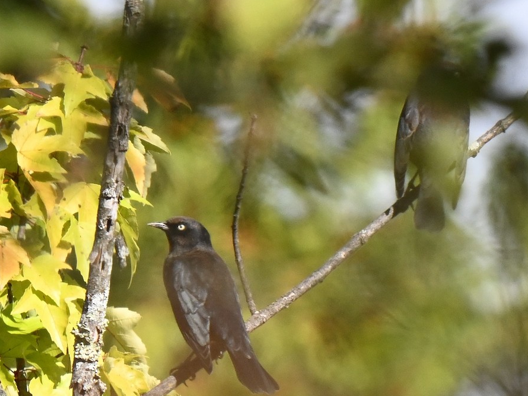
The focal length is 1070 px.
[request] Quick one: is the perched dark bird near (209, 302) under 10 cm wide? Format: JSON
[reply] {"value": true}
